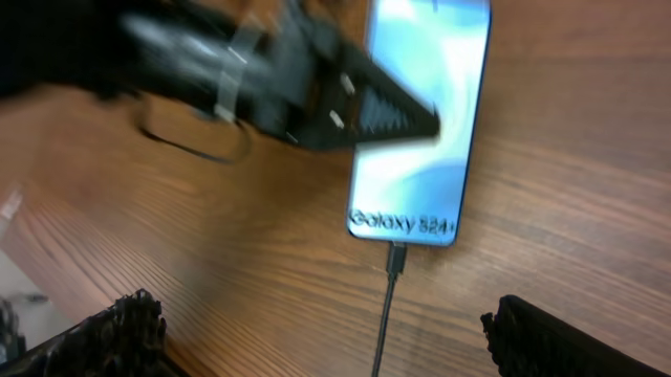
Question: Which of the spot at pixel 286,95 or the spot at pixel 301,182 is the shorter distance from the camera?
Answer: The spot at pixel 286,95

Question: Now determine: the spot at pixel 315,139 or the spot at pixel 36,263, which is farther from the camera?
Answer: The spot at pixel 36,263

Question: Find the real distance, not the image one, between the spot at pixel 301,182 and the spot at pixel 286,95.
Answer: 9.1 inches

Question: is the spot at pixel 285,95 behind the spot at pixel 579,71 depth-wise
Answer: No

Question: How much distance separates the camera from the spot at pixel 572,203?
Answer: 11.3 inches

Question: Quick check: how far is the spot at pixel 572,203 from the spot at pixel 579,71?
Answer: 4.9 inches

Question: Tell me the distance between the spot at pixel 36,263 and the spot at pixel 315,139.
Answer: 26.7 inches

